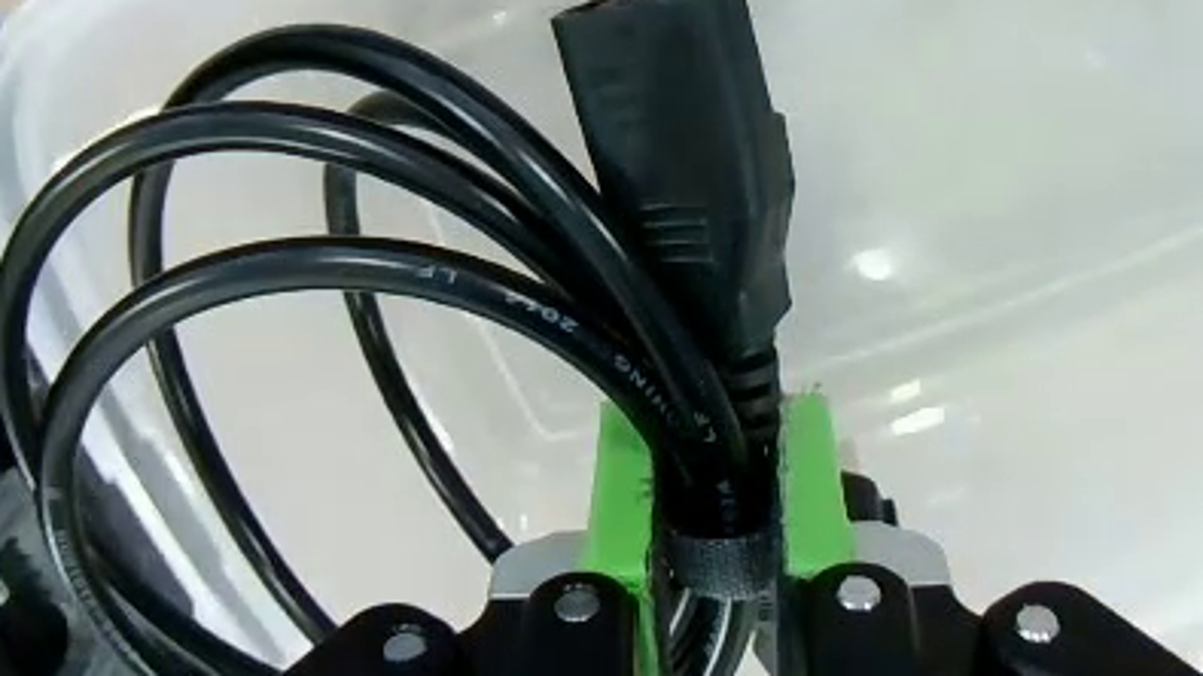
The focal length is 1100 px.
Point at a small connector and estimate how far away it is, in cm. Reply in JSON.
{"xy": [659, 59], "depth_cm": 12.8}
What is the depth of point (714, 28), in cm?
12.7
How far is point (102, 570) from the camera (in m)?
0.147
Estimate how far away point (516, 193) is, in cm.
13.7
